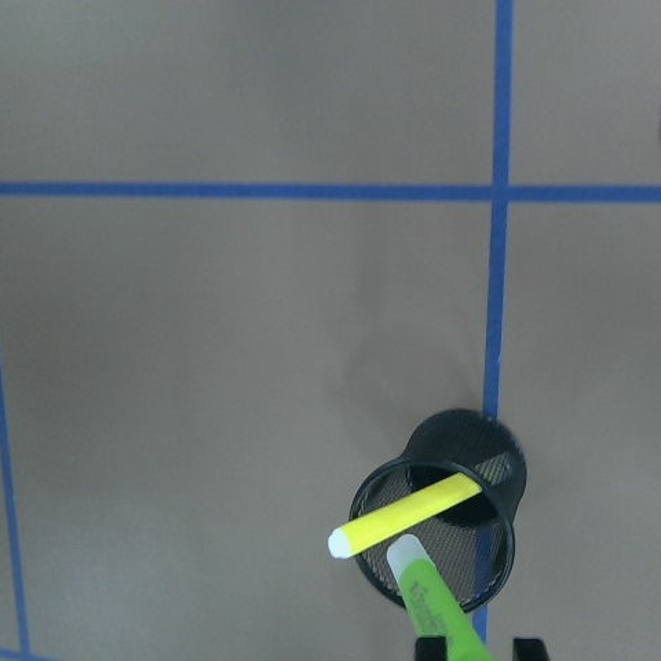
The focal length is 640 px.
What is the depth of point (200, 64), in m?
0.40
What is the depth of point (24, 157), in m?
0.45
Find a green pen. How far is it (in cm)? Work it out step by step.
Pixel: (434, 612)
Edge pixels: (411, 620), (452, 595)
Span in the image = √((452 - 411)² + (620 - 595)²) = 48 px
Real span ≈ 1.6 cm
Distance = focal length × real span / span in the image = 640 × 1.6 / 48 = 21.3 cm
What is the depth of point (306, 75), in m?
0.39
